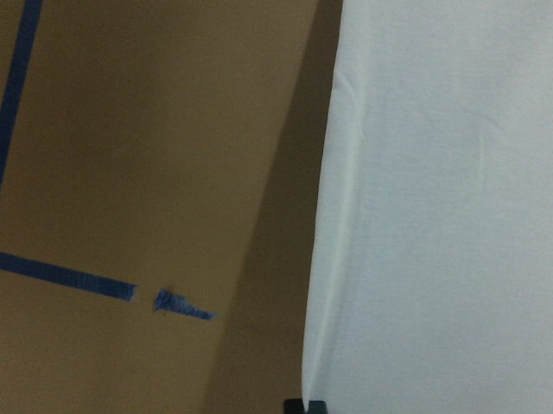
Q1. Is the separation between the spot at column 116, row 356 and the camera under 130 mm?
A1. no

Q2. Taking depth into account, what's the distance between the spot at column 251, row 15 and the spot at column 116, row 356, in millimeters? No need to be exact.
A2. 207 mm

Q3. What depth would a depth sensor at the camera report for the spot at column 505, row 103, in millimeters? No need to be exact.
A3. 220 mm

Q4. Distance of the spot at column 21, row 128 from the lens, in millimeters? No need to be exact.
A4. 227 mm

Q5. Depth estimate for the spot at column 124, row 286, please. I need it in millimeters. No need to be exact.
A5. 228 mm

